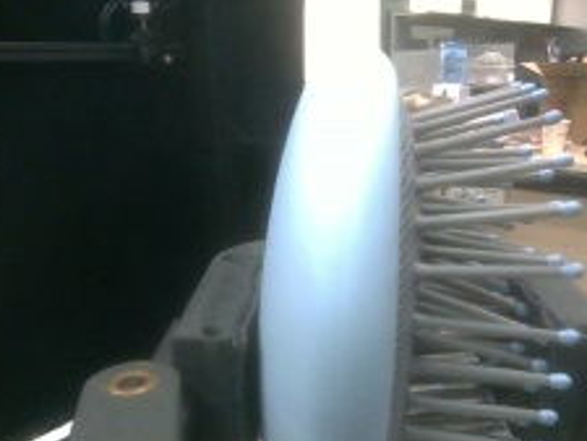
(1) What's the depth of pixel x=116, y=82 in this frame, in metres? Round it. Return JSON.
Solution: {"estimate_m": 1.38}
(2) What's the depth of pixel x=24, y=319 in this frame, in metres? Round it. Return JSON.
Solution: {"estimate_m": 1.32}
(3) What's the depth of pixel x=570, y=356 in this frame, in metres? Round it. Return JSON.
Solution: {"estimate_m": 0.07}
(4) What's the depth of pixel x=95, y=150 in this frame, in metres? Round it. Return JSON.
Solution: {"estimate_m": 1.37}
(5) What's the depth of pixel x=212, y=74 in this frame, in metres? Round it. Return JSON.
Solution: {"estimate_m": 1.45}
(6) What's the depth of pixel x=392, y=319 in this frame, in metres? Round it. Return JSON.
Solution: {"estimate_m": 0.07}
